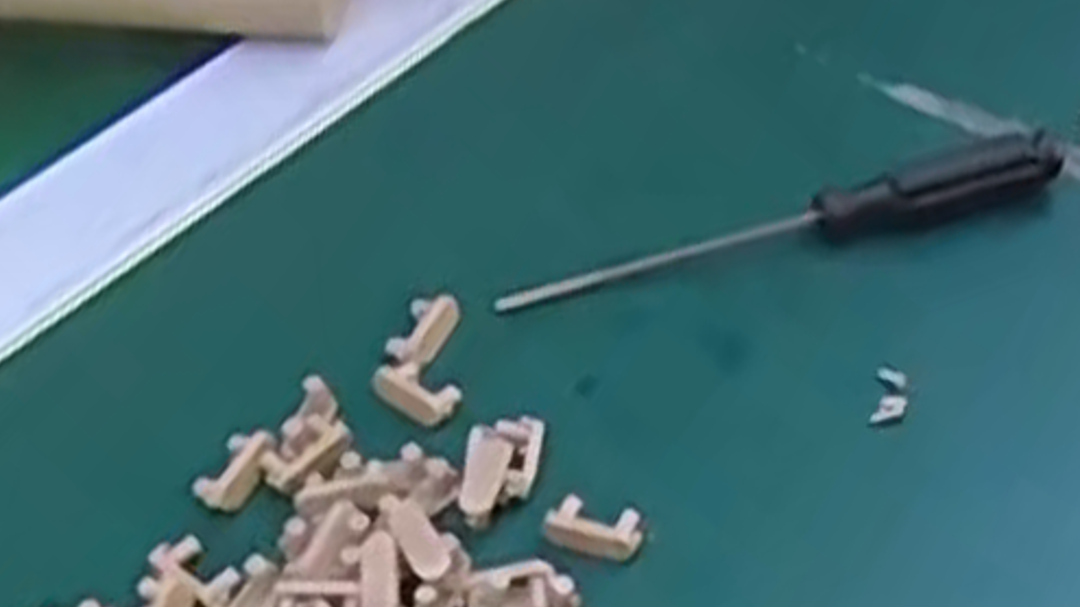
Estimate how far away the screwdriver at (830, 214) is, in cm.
36.8
